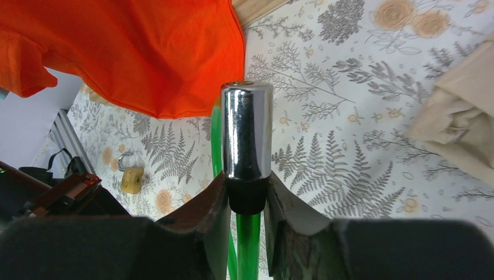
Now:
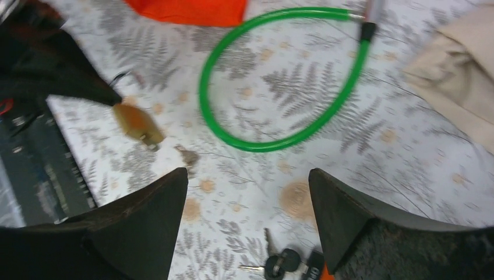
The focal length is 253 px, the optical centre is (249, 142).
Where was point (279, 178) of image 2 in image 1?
hidden
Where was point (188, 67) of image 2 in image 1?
[205, 156]
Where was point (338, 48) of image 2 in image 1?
[336, 114]
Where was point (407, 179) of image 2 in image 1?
hidden
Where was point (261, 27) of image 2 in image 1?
hidden
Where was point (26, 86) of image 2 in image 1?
moved
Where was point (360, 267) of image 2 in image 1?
on the gripper
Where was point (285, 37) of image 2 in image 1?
[283, 111]
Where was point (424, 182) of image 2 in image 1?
hidden
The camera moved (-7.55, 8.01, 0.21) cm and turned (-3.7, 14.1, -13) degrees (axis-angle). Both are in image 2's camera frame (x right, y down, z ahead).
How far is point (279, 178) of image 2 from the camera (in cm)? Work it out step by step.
Same point in image 1: hidden, so can't triangulate
Depth by eye ≈ 30.4 cm
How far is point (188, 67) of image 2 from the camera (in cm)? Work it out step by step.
Same point in image 1: (205, 156)
Lens distortion: small
Corrected for the turn = (205, 156) rotated by (3.7, -14.1, 13) degrees = (137, 122)
Parallax in y = 122 - 67 = 55 px
Pixels from centre = 122 - 142 = -20 px
Depth = (focal length * move down - pixels from centre * move ahead) / parallax = (253 * 8.01 - (-20) * 0.21) / 55 = (2026.53 - (-4.2)) / 55 = 2030.73 / 55 = 36.9 cm
